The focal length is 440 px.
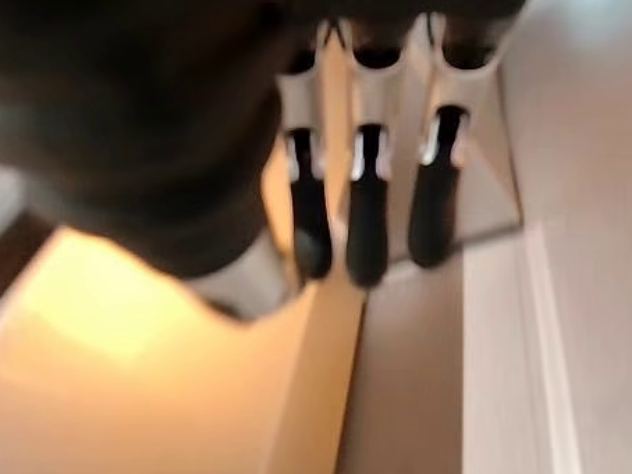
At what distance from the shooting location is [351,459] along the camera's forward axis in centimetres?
99.5

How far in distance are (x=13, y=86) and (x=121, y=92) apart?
0.042 metres

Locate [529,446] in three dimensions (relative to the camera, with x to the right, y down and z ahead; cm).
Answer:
(39.0, 38.5, 78.6)

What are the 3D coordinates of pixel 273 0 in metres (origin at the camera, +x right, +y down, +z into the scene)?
(-0.011, -0.059, 0.115)

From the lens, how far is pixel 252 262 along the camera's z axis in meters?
0.176

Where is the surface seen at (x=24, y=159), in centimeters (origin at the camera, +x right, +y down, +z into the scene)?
(-8.2, -2.2, 12.4)

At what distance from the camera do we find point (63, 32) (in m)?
0.076

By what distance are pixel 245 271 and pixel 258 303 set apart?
2.1 centimetres

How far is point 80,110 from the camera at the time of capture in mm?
91

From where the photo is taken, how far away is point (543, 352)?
88.6 cm

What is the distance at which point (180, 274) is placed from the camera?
169mm

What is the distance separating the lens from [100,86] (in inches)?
3.29

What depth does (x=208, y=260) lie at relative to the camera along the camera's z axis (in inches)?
6.46

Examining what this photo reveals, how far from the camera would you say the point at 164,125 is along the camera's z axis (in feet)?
0.343
